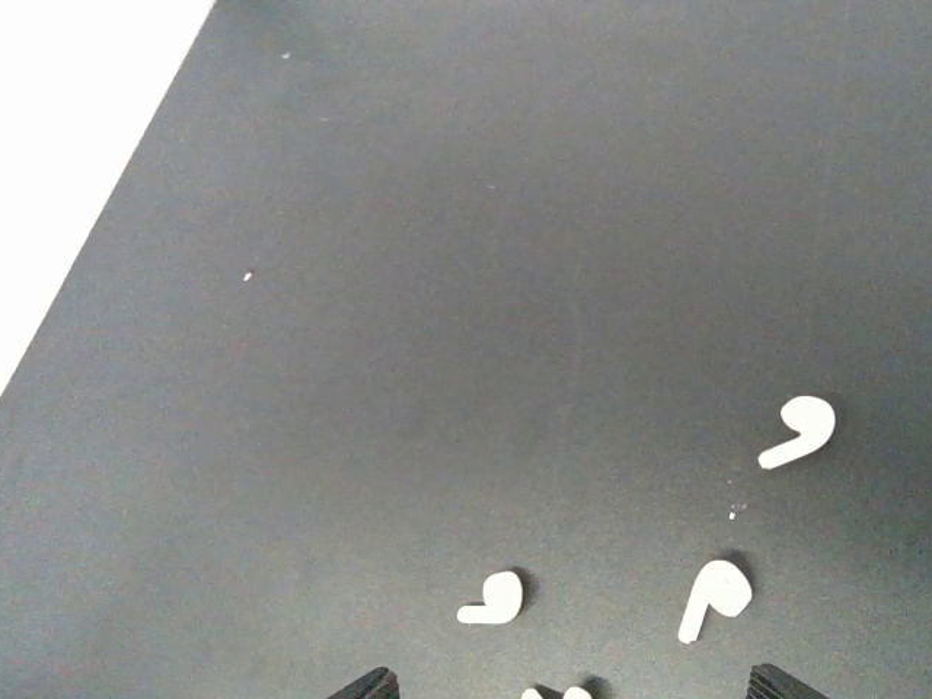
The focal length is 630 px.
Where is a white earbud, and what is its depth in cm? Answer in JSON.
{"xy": [720, 589], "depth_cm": 22.0}
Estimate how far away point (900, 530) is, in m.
0.21
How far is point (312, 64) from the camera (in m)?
0.52
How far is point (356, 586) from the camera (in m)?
0.30
